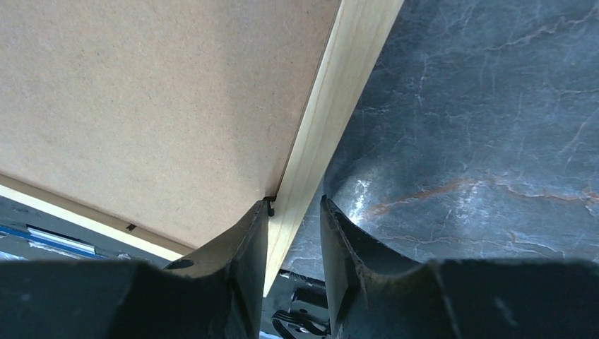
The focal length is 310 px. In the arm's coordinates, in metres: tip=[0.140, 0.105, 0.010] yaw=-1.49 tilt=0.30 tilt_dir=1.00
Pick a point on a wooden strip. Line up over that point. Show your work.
Wooden strip: pixel (364, 20)
Where the gripper would land: (296, 198)
Gap right in the image ≈ 0.021 m
Gap up in the image ≈ 0.084 m
Image right, in the arm's axes = (cos(yaw), sin(yaw)) = (cos(-1.49), sin(-1.49)) = (0.081, -0.997)
Image up, in the arm's axes = (-sin(yaw), cos(yaw)) = (0.997, 0.081)
Move = gap right × image right + gap up × image up = 0.021 × (0.081, -0.997) + 0.084 × (0.997, 0.081) = (0.085, -0.014) m
Goal = tip + move = (0.140, 0.105) + (0.085, -0.014) = (0.225, 0.091) m
Length of the move = √(0.085² + (-0.014)²) = 0.086 m
Already lined up (within 0.02 m)? 0.086 ≥ 0.02, so no
